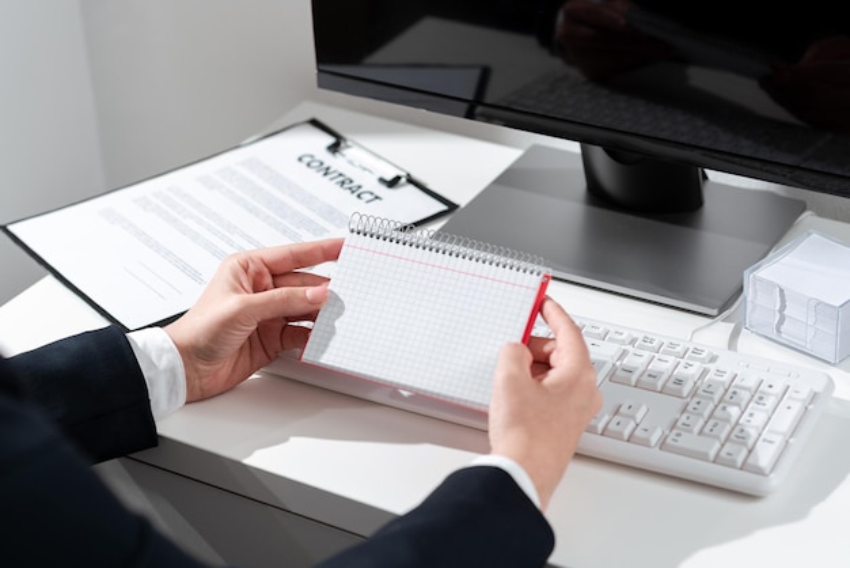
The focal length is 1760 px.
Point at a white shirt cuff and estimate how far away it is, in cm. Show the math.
Location: (160, 370)
Endpoints: (147, 328), (173, 411)
Apparent span = √((173 − 147)² + (411 − 328)²) = 87 px
Real span ≈ 5.9 cm
Depth = focal length × real span / apparent span = 1760 × 5.9 / 87 = 119.4 cm
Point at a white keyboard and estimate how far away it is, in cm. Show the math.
Location: (664, 406)
Endpoints: (269, 366), (815, 423)
Apparent span = √((815 − 269)² + (423 − 366)²) = 549 px
Real span ≈ 36.1 cm
Depth = focal length × real span / apparent span = 1760 × 36.1 / 549 = 115.7 cm
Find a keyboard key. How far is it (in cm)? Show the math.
Location: (691, 445)
Endpoints: (664, 440), (718, 450)
Apparent span = √((718 − 664)² + (450 − 440)²) = 55 px
Real span ≈ 3.5 cm
Depth = focal length × real span / apparent span = 1760 × 3.5 / 55 = 112.0 cm
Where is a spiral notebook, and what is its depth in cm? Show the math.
Location: (424, 311)
Endpoints: (318, 314), (538, 306)
Apparent span = √((538 − 318)² + (314 − 306)²) = 220 px
Real span ≈ 14.8 cm
Depth = focal length × real span / apparent span = 1760 × 14.8 / 220 = 118.4 cm
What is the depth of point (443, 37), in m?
1.37
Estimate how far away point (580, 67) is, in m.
1.32
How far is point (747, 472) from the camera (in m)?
1.11
